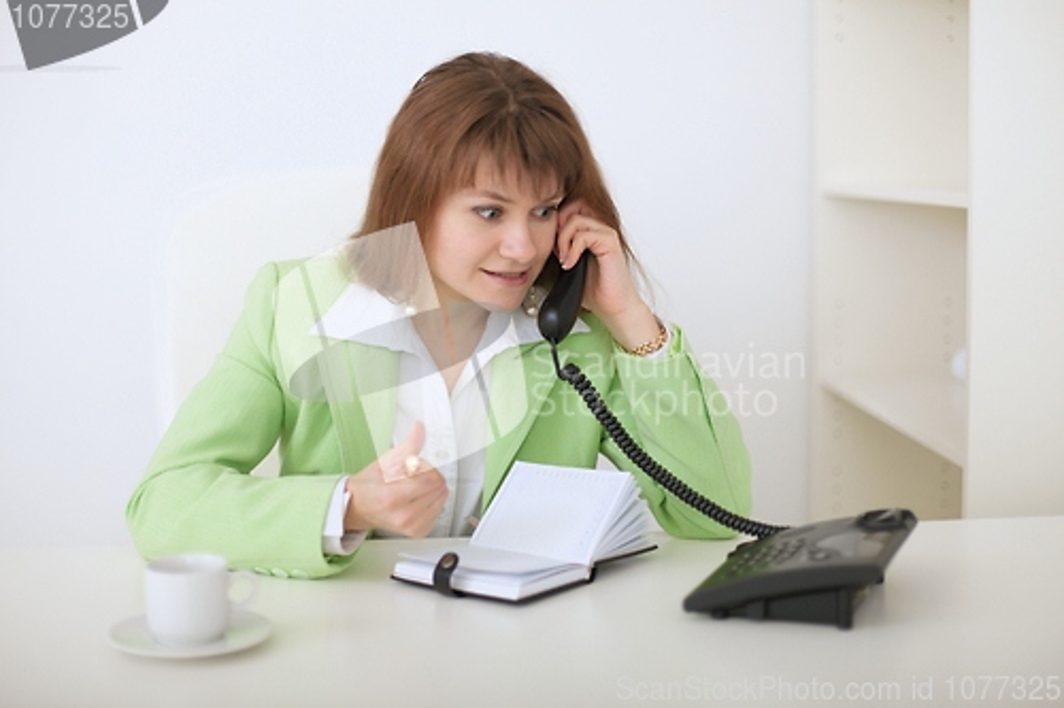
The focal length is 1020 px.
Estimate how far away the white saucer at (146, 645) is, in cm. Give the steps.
Edges: (108, 640), (272, 631)
Physical span ≈ 13.5 cm
Span in pixels = sqrt((272 - 108)^2 + (640 - 631)^2) = 164 px
Depth = focal length * physical span / span in pixels = 1020 * 13.5 / 164 = 84.0 cm
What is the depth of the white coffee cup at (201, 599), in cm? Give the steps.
Edges: (145, 593), (257, 593)
Physical span ≈ 9.0 cm
Span in pixels = 257 - 145 = 112 px
Depth = focal length * physical span / span in pixels = 1020 * 9.0 / 112 = 82.0 cm
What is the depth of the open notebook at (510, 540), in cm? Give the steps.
Edges: (392, 577), (643, 499)
Physical span ≈ 27.2 cm
Span in pixels = sqrt((643 - 392)^2 + (577 - 499)^2) = 263 px
Depth = focal length * physical span / span in pixels = 1020 * 27.2 / 263 = 105.5 cm
